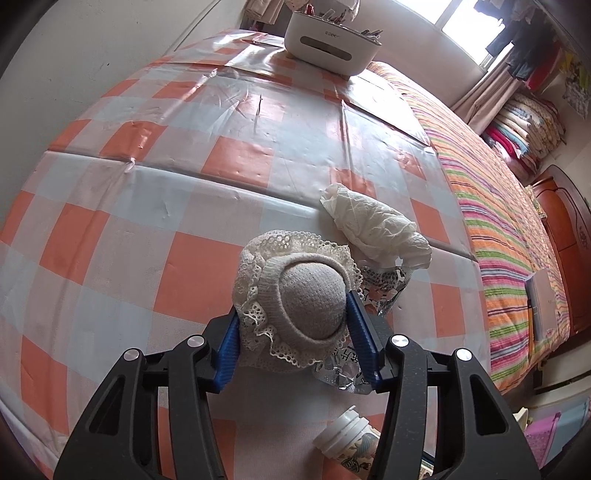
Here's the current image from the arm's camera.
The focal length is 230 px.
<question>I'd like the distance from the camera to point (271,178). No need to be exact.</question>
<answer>In camera coordinates, point (271,178) has a depth of 19 cm.</answer>
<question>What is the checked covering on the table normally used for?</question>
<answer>Protecting and decorating a table.</answer>
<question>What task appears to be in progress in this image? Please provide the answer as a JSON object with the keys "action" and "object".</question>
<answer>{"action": "grasping or handling with a two-jawed gripper", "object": "small lace-trimmed fabric item resembling a hat"}</answer>
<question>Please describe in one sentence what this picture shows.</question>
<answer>A black gripper with blue-lined jaws is positioned around a small lace-trimmed, hat-like fabric item on a table with a checked covering, beside a bed with a striped cover.</answer>
